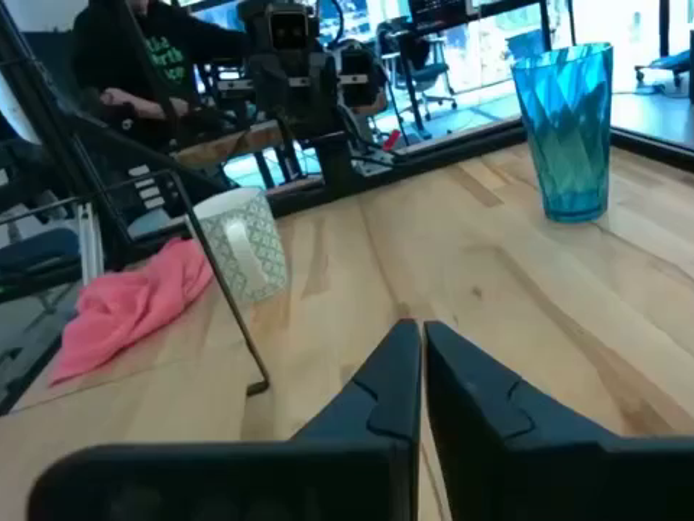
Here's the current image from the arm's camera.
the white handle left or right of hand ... Left
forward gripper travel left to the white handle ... 33.0 cm
